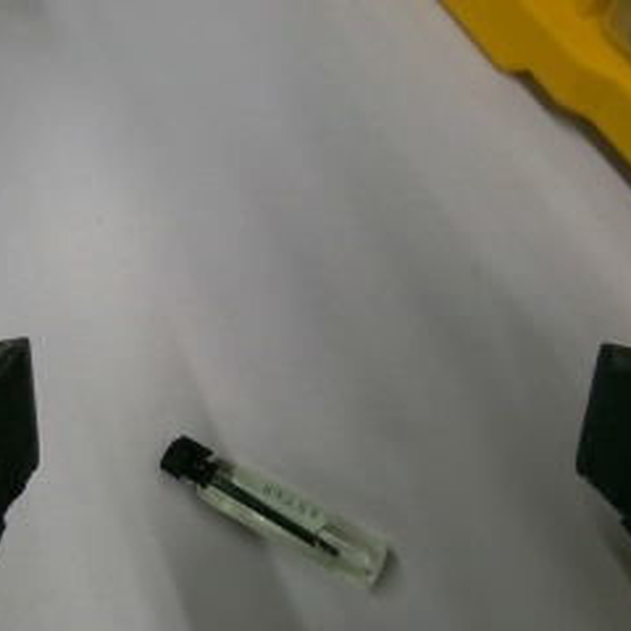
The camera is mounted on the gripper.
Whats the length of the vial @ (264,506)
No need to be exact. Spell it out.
two inches
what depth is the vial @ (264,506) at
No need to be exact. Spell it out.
five inches
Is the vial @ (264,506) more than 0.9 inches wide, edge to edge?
nope
